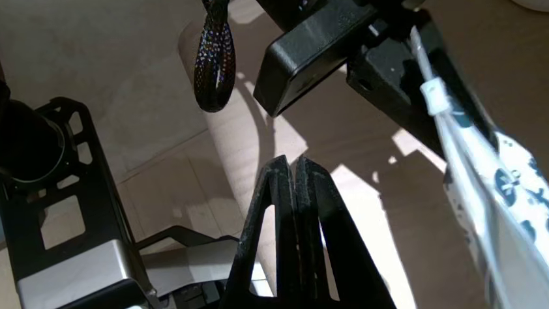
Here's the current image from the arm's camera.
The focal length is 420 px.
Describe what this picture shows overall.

A black gripper points over a light brown surface crossed by bright patches of light and dark shadows. More black mechanical parts are at the left and top, along with a loop of braided cable. At the right hangs a white item with a dark blue pattern and pale strings.

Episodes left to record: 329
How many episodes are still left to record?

There are 329 episodes left to record.

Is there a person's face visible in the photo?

No, no face is visible.

Can you tell me which is farther away, point (72, 94) or the point at (433, 93)?

point (72, 94)

What depth does the camera see point (460, 39) at? [millimeters]

359

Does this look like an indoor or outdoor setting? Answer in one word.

Indoor

